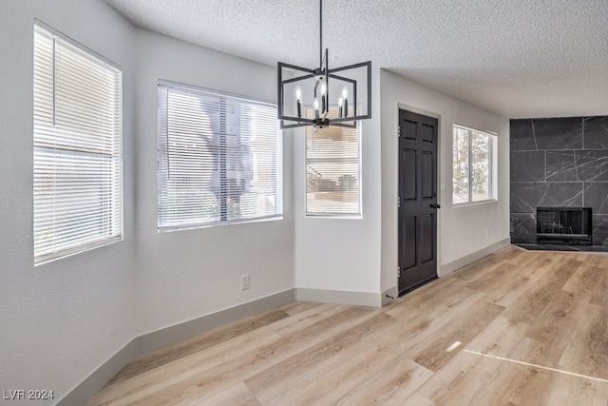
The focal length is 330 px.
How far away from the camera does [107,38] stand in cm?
227

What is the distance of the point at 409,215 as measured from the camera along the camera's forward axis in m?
4.05

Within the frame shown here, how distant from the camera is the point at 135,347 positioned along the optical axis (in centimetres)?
259

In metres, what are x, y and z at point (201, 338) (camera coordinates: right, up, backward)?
(-0.89, -1.19, -2.87)

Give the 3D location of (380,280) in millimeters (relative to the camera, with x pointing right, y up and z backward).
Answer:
(830, -835, -3566)

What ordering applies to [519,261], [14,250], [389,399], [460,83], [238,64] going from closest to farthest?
[14,250] < [389,399] < [238,64] < [460,83] < [519,261]

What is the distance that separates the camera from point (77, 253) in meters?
1.99

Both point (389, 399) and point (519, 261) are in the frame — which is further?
point (519, 261)

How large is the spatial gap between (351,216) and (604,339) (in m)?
2.41

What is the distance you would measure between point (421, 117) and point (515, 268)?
9.34 ft

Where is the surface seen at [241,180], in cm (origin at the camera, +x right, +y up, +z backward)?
(-62, 23, -328)

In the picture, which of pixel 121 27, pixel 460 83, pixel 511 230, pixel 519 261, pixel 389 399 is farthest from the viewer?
pixel 511 230

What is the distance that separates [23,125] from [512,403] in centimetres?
313

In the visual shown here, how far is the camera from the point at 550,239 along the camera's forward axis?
261 inches

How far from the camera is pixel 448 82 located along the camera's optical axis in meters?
4.09

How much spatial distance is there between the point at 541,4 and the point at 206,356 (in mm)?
3543

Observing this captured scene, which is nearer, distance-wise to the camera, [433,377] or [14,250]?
[14,250]

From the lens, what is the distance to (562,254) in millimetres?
5992

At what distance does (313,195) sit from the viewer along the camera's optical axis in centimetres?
369

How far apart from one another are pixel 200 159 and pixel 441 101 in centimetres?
339

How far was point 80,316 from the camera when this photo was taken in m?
2.03

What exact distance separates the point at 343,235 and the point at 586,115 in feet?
19.3

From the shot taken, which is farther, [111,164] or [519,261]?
[519,261]
